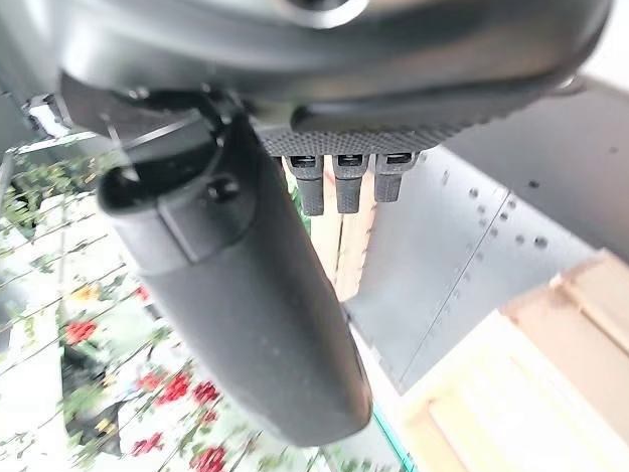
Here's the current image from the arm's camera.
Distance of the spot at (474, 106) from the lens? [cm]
Roughly 6.0 cm.

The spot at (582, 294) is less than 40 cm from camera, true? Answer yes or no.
Yes.

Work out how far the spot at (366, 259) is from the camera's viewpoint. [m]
I'd estimate 0.700 m.

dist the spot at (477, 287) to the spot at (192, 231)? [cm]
My estimate is 45.2 cm.

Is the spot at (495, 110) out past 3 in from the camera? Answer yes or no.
No.

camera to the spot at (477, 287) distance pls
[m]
0.426 m.

